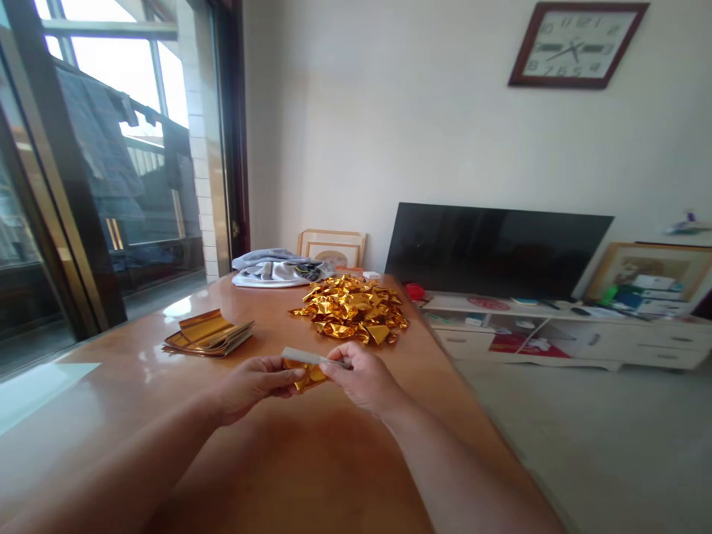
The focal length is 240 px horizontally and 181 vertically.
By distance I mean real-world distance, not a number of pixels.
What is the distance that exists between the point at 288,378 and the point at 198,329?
0.343m

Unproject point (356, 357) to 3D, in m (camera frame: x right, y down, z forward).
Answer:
(-0.001, 0.174, 0.336)

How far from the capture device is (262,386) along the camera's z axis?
0.943 feet

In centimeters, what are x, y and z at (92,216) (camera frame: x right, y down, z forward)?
(-74.7, -19.0, 61.6)

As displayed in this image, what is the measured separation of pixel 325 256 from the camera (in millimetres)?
1769

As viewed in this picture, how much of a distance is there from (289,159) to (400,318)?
58.32 inches

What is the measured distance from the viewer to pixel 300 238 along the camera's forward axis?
5.710 ft

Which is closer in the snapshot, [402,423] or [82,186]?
[402,423]

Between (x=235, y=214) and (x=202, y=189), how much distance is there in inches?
10.70

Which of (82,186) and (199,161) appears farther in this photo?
(199,161)

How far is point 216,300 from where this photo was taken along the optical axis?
5.342ft

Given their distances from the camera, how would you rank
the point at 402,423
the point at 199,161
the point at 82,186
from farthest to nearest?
the point at 199,161
the point at 82,186
the point at 402,423

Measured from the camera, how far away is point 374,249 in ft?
5.644

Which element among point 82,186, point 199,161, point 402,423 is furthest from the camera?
point 199,161

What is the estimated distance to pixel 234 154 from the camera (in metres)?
1.285

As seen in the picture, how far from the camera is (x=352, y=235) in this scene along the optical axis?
176.0cm

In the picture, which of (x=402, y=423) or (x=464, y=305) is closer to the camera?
(x=402, y=423)

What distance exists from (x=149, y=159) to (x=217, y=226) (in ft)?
11.685

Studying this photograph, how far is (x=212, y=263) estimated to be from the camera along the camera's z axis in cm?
159.9

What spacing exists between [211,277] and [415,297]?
4.764ft

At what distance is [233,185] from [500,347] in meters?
2.239

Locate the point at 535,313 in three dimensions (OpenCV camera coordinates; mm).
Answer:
(1114, 395, 1574)

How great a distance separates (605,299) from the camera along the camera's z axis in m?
1.900
